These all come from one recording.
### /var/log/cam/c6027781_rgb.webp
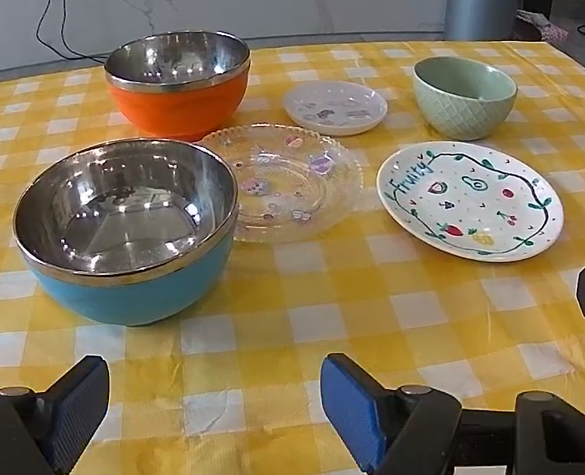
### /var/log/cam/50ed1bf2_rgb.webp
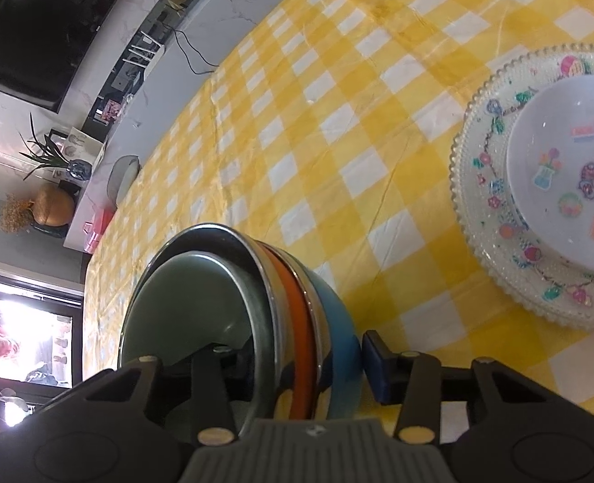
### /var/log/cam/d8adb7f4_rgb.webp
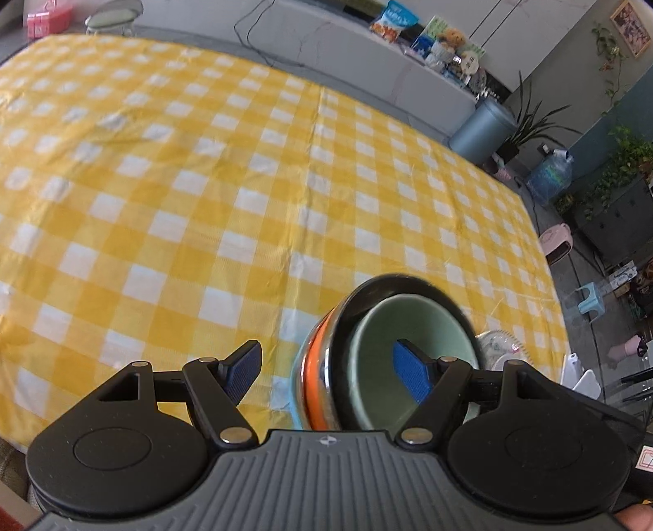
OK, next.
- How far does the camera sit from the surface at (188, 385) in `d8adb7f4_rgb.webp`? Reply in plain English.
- Maybe 0.080 meters.
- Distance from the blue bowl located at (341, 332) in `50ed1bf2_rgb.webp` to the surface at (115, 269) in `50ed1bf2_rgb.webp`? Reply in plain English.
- Approximately 0.568 meters.
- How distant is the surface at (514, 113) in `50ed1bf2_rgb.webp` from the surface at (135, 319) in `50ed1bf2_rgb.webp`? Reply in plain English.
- About 0.222 meters.
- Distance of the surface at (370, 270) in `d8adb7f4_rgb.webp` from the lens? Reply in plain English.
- 0.303 meters, roughly.
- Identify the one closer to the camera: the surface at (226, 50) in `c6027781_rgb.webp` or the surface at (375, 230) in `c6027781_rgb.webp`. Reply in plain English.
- That's the surface at (375, 230) in `c6027781_rgb.webp`.
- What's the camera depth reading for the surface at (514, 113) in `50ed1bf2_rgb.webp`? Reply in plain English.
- The depth is 0.145 meters.
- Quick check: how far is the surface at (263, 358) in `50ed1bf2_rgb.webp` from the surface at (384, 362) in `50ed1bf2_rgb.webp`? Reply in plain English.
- Somewhere around 0.037 meters.
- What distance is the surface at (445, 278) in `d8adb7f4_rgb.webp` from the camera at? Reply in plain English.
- 0.348 meters from the camera.
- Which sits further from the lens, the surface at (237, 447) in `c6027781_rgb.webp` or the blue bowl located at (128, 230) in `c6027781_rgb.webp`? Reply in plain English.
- It's the blue bowl located at (128, 230) in `c6027781_rgb.webp`.
